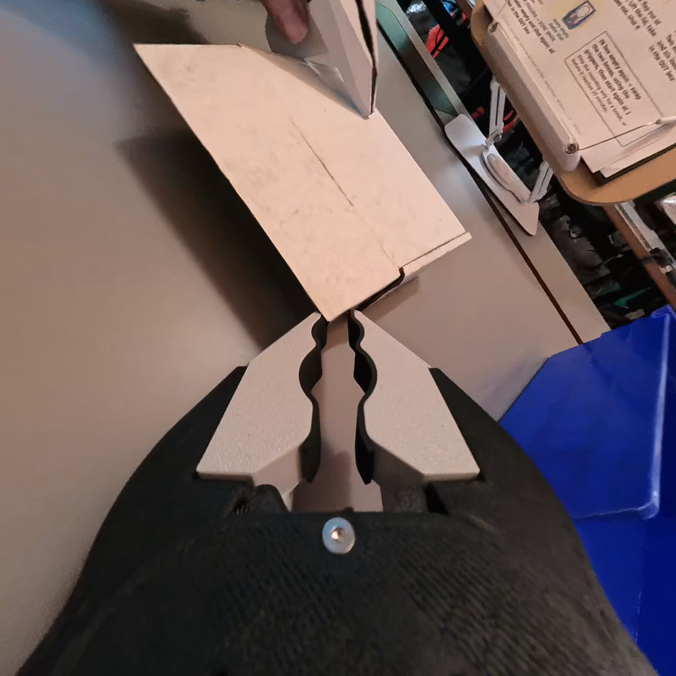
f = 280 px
Measured from the camera, pixel (62, 543) is 9 cm away.
The actual distance between pixel (249, 367) and pixel (602, 192) is close to 43 cm.
Relative to the camera, pixel (602, 192) sits at a depth of 32 cm.
A straight line from pixel (656, 249) to pixel (81, 644) would be 181 cm long.
In the depth comparison of pixel (81, 644) and pixel (16, 385), the closer one is pixel (81, 644).
The Euclidean distance from pixel (62, 543) to pixel (16, 385) measures 6 cm.
